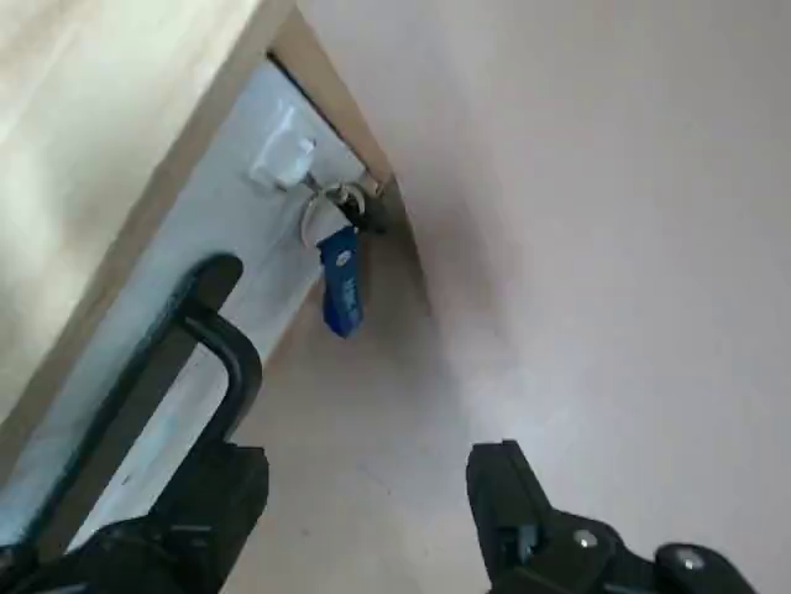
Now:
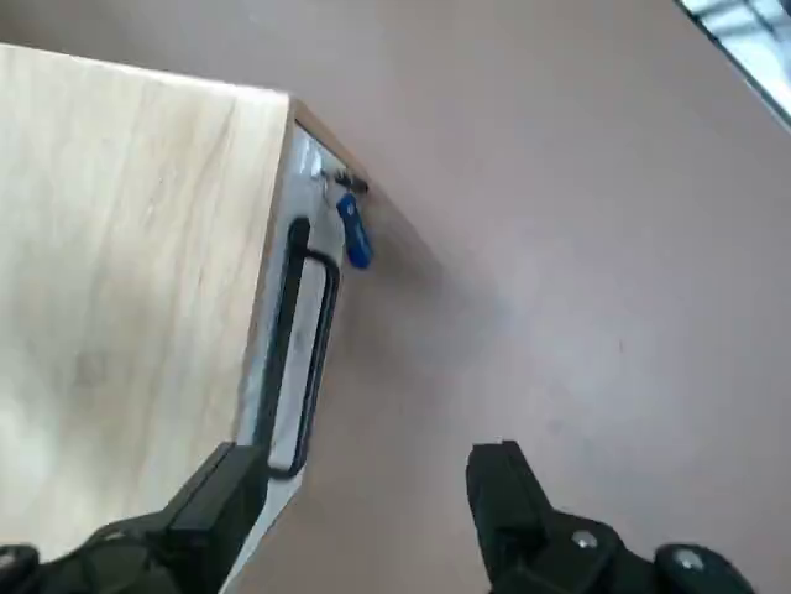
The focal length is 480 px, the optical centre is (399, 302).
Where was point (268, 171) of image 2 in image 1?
[143, 149]
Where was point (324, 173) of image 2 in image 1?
[312, 182]
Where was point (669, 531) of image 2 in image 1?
out of view
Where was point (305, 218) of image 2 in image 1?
[236, 258]
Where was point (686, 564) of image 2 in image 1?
on the gripper
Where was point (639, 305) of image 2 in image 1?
[701, 535]
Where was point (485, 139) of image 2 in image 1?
[588, 208]
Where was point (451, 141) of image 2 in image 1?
[538, 190]
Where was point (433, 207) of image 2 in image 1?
[471, 273]
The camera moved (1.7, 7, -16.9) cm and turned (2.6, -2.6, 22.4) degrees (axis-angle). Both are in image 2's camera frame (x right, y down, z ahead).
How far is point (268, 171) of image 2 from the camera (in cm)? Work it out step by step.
In image 1: (143, 149)
Lens distortion: small
Corrected for the turn = (143, 149) rotated by (-2.6, 2.6, -22.4) degrees = (139, 276)
Parallax in x = 139 − 268 = -129 px
Pixels from centre = 139 − 399 = -260 px
Depth = (focal length × move right − pixels from centre × move ahead) ÷ parallax = (480 × 1.7 − (-260) × (-16.9)) ÷ (-129) = (816 − 4394) ÷ (-129) = -3578 ÷ (-129) = 27.7 cm
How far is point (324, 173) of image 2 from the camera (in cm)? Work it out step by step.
In image 1: (312, 182)
Lens distortion: small
Corrected for the turn = (312, 182) rotated by (-2.6, 2.6, -22.4) degrees = (300, 242)
Parallax in y = 242 − 173 = 69 px
Pixels from centre = 242 − 302 = -60 px
Depth = (focal length × move down − pixels from centre × move ahead) ÷ parallax = (480 × 7 − (-60) × (-16.9)) ÷ 69 = (3360 − 1014) ÷ 69 = 2346 ÷ 69 = 34.0 cm
